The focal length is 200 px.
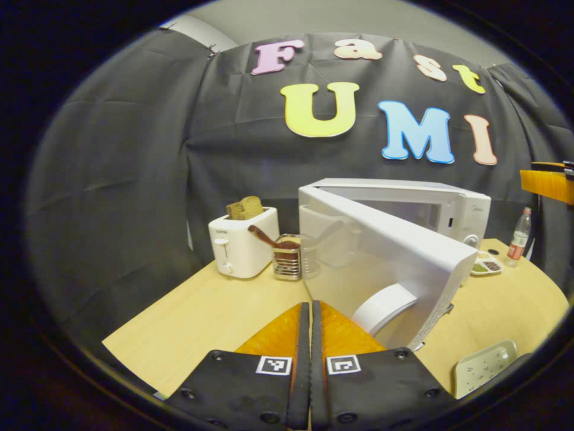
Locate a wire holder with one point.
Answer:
[286,258]

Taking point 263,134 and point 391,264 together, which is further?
point 263,134

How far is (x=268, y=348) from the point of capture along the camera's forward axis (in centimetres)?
7.9

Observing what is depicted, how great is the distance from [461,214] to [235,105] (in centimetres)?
97.8

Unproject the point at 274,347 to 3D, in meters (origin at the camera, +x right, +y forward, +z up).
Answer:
(-0.010, 0.080, -0.080)

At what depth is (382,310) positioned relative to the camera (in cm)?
9.9

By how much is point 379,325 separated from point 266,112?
2.928 feet

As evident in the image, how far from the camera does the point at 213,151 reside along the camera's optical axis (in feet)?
2.664

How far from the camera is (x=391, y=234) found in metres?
0.125

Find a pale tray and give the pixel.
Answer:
(482, 366)

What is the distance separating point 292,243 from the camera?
1.625 ft

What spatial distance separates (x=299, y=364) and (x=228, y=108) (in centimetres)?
99.8

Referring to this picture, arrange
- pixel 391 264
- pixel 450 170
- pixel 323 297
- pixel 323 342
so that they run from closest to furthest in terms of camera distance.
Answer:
1. pixel 323 342
2. pixel 391 264
3. pixel 323 297
4. pixel 450 170

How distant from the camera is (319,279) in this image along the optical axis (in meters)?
0.307

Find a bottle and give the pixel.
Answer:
(518, 237)

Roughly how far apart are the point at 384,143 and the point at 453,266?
0.758 metres

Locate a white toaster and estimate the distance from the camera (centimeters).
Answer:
[243, 242], 46.7 centimeters

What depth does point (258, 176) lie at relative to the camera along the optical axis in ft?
2.648

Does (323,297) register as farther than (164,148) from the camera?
No

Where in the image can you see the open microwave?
(405, 210)

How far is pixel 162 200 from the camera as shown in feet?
2.294

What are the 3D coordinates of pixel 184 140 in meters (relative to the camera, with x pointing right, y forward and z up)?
(-0.515, 0.779, 0.413)
